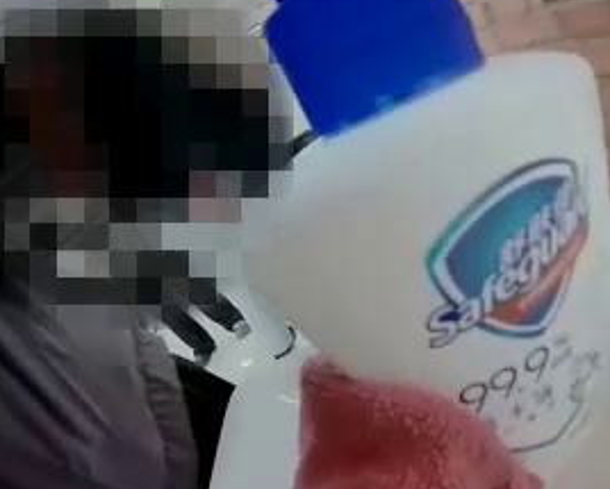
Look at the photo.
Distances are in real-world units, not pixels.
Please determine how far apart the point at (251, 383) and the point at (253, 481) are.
about 2.4 inches
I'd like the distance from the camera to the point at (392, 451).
about 2.7 inches
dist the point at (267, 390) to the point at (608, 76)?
about 23.6 inches
